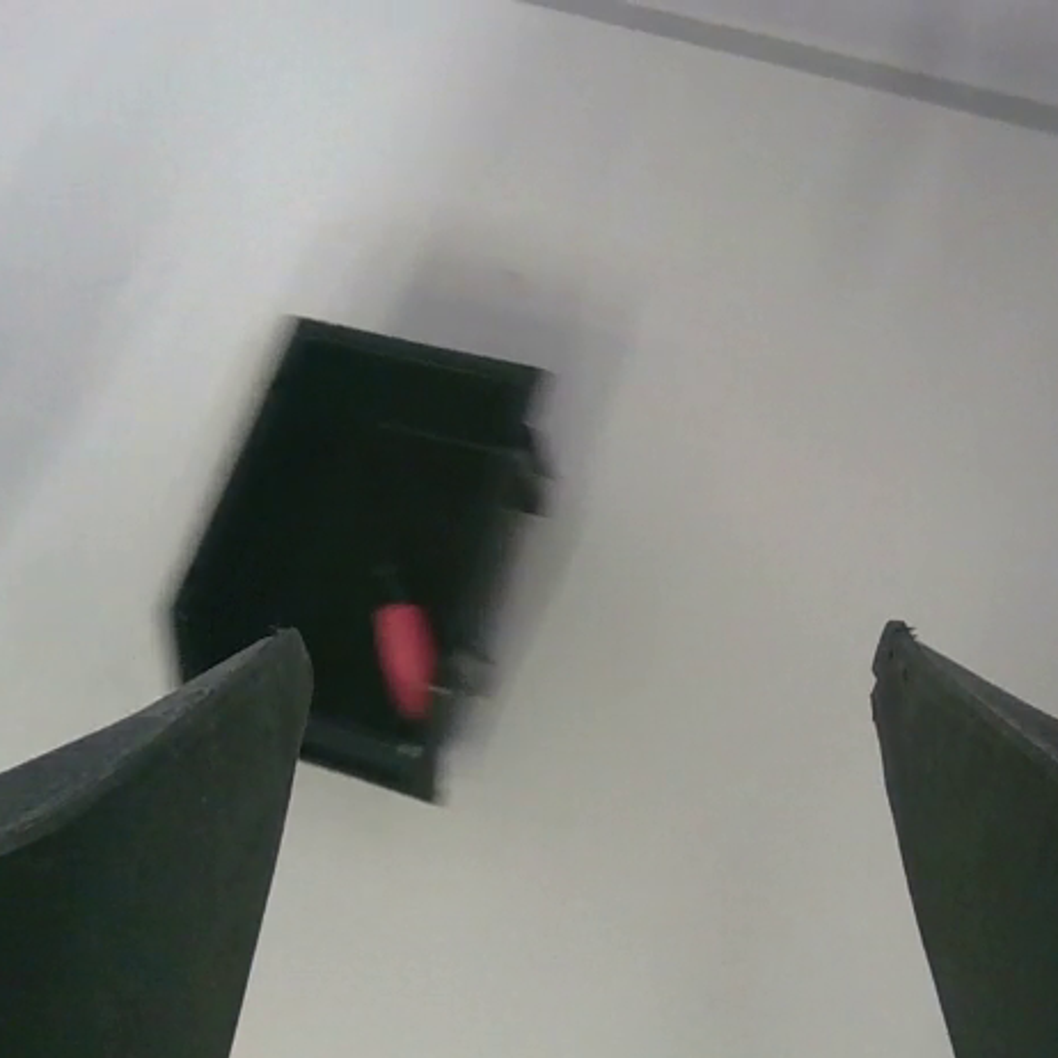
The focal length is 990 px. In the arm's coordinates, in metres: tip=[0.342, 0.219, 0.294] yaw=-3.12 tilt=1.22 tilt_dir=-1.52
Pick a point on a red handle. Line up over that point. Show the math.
Red handle: pixel (404, 658)
Where the gripper would land: (655, 806)
Offset right in the image ≈ -0.105 m
Offset up in the image ≈ 0.059 m
Image right, in the arm's axes = (cos(yaw), sin(yaw)) = (cos(-3.12), sin(-3.12)) = (-1.000, -0.022)
Image up, in the arm's axes = (-sin(yaw), cos(yaw)) = (0.022, -1.000)
Move = offset right × image right + offset up × image up = -0.105 × (-1.000, -0.022) + 0.059 × (0.022, -1.000) = (0.106, -0.057) m
New position = tip + move = (0.342, 0.219) + (0.106, -0.057) = (0.448, 0.162) m
Distance to move = √(0.106² + (-0.057)²) = 0.120 m
Lined up already (within 0.02 m)? 0.120 ≥ 0.02, so no
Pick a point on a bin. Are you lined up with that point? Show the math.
Bin: pixel (413, 358)
Where the gripper would land: (655, 806)
Offset right in the image ≈ -0.095 m
Offset up in the image ≈ 0.177 m
Image right, in the arm's axes = (cos(yaw), sin(yaw)) = (cos(-3.12), sin(-3.12)) = (-1.000, -0.022)
Image up, in the arm's axes = (-sin(yaw), cos(yaw)) = (0.022, -1.000)
Move = offset right × image right + offset up × image up = -0.095 × (-1.000, -0.022) + 0.177 × (0.022, -1.000) = (0.099, -0.175) m
New position = tip + move = (0.342, 0.219) + (0.099, -0.175) = (0.441, 0.044) m
Distance to move = √(0.099² + (-0.175)²) = 0.201 m
Lined up (within 0.02 m)? 0.201 ≥ 0.02, so no
